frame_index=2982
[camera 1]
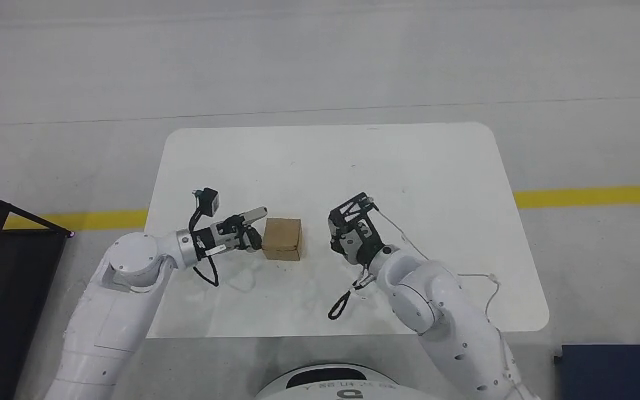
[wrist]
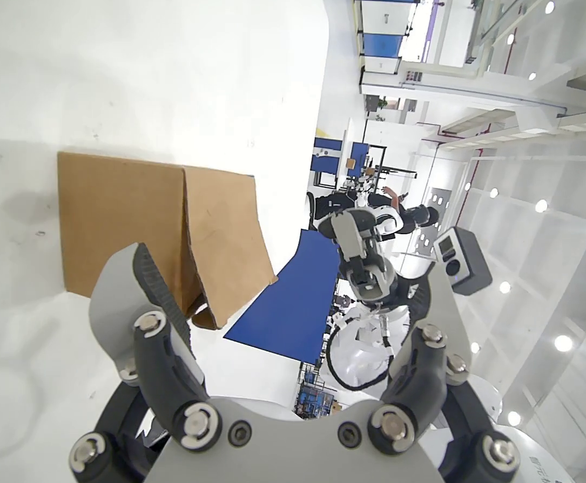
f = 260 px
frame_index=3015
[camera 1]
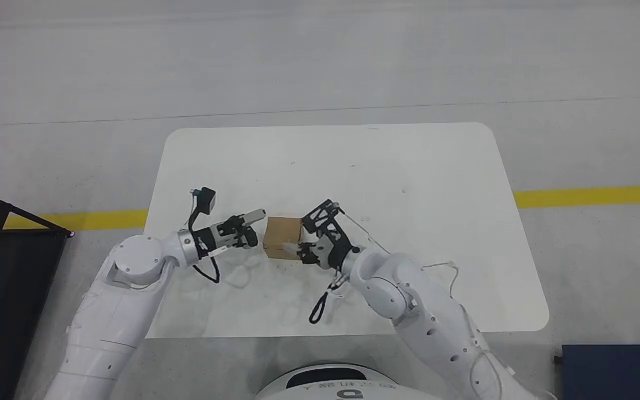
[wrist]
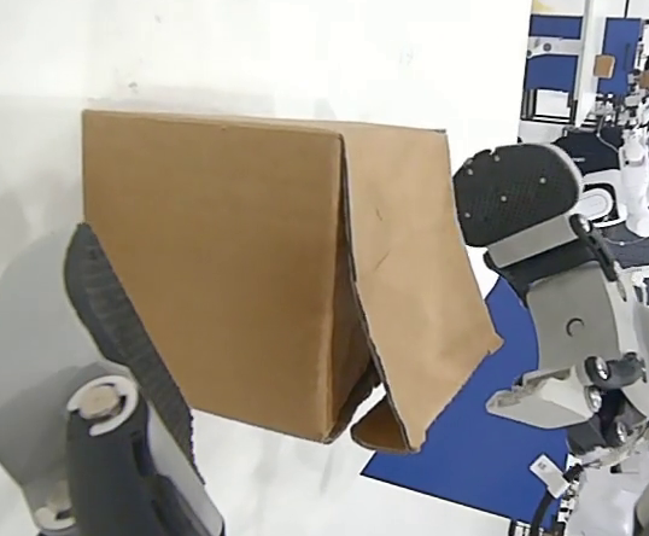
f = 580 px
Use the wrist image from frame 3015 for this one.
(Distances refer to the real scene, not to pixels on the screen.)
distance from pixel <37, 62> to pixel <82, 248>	0.08 m
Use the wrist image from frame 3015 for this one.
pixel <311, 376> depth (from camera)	0.15 m
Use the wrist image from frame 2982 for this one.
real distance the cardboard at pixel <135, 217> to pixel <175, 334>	0.08 m
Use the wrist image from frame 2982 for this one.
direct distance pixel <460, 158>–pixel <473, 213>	1.42 m
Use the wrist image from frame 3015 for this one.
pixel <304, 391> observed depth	0.15 m
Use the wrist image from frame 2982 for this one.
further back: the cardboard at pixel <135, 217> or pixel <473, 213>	pixel <473, 213>
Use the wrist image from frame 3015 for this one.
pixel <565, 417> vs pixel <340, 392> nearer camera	pixel <340, 392>
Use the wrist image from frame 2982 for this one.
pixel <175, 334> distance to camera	0.08 m
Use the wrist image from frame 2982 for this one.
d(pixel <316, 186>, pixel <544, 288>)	4.20 m
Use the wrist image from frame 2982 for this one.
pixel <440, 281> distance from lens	0.11 m
